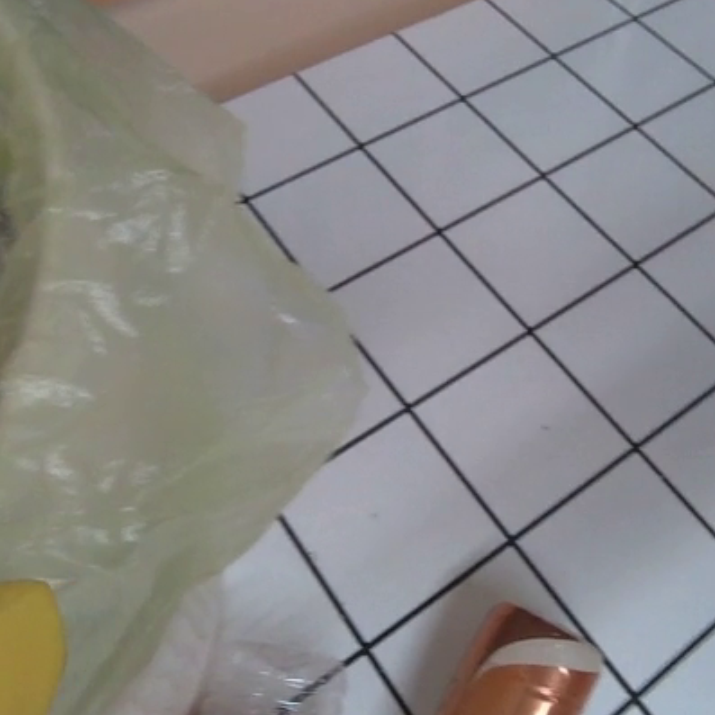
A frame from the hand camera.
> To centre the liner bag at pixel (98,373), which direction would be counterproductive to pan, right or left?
right
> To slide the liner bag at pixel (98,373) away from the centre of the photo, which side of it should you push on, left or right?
right
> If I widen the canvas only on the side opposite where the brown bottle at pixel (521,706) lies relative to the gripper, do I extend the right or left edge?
left
